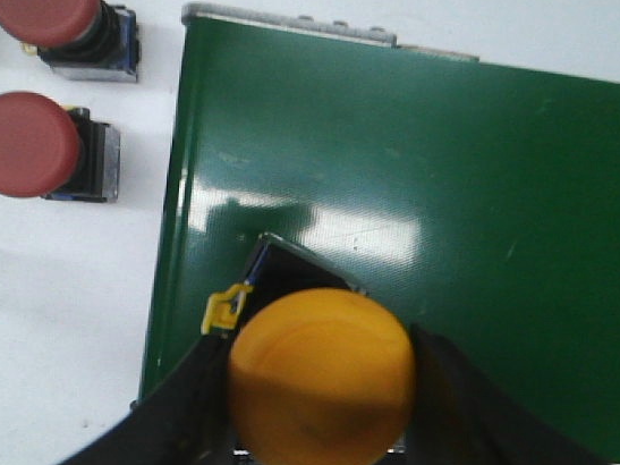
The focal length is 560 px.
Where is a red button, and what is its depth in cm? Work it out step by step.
Pixel: (20, 138)
Endpoints: (22, 92), (22, 196)
Size in pixels = 196 - 92 = 104 px
Actual size ≈ 3.6 cm
Depth = focal length * actual size / size in pixels = 560 * 3.6 / 104 = 19.4 cm
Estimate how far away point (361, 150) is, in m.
0.212
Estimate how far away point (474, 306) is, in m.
0.217
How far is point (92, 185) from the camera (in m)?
0.240
